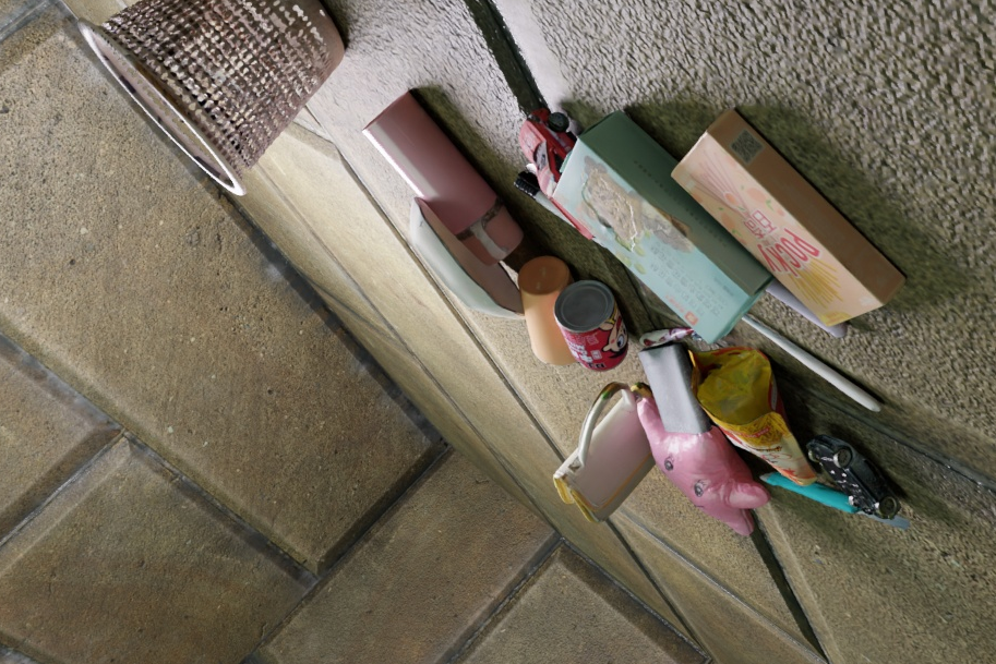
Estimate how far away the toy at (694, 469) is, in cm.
116.3
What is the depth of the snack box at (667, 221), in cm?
74.0
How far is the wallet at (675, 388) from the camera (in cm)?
107.1
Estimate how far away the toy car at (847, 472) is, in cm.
90.1
